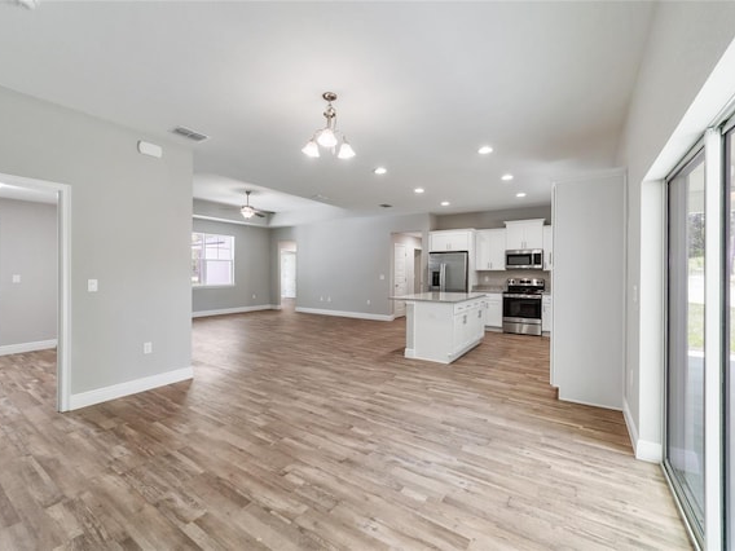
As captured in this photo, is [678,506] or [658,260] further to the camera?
[658,260]

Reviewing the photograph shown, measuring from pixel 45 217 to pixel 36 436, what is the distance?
4.76m

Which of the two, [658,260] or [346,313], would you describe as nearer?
[658,260]

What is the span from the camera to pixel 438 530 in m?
1.69

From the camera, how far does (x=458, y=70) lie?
2.44 metres

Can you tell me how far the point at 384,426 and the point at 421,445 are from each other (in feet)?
1.36

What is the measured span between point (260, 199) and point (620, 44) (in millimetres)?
7784

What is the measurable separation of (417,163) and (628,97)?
240 centimetres

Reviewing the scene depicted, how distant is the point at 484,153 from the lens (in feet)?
13.6

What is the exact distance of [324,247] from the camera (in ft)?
33.6

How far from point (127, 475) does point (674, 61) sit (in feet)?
12.4

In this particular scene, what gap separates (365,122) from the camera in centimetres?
333

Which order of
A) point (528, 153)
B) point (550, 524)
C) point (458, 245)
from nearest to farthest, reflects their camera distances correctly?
1. point (550, 524)
2. point (528, 153)
3. point (458, 245)

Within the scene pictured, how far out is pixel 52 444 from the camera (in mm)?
2578

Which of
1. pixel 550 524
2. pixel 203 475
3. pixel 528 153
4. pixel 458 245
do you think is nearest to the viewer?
pixel 550 524

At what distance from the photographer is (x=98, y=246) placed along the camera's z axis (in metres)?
3.37

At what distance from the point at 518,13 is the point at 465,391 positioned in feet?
10.9

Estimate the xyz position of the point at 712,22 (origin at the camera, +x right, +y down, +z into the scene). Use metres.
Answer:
(1.09, -0.80, 1.02)

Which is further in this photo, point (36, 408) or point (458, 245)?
point (458, 245)

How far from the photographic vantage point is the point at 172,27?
2.07 metres

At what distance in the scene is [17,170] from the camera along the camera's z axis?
2.90 m

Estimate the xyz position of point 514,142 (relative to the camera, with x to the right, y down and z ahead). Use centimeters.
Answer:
(172, -155, 381)

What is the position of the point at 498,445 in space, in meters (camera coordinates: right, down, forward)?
(1.02, 1.31, 2.51)
